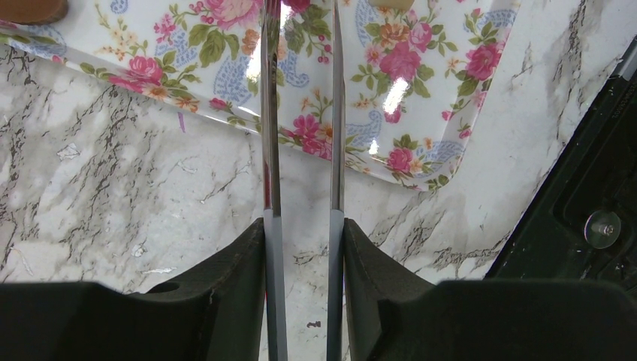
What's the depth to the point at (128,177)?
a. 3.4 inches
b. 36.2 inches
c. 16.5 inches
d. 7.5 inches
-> d. 7.5 inches
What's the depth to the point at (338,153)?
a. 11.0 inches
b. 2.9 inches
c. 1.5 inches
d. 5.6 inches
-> d. 5.6 inches
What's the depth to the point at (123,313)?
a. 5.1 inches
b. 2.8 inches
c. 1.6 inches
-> c. 1.6 inches
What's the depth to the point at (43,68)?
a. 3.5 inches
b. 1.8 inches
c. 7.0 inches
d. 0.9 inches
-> c. 7.0 inches
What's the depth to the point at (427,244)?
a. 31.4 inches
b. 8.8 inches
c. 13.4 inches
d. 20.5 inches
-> b. 8.8 inches
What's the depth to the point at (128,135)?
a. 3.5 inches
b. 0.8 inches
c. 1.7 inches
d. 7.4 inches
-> d. 7.4 inches
